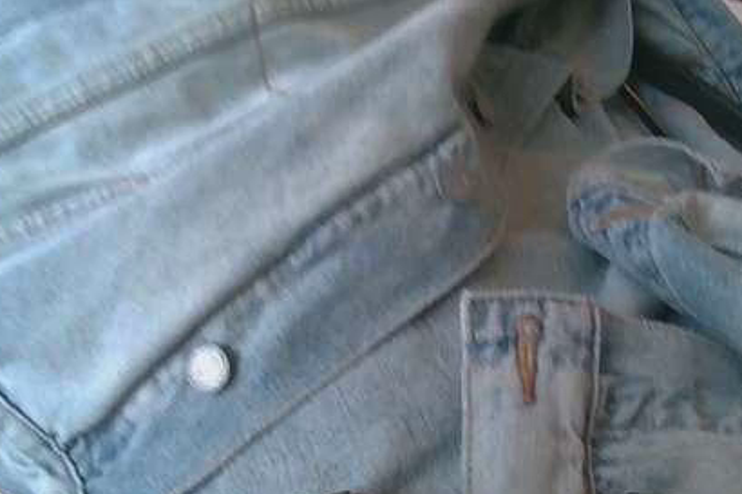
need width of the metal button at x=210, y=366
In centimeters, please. About 1.6 centimeters
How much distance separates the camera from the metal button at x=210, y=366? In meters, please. About 0.230 meters
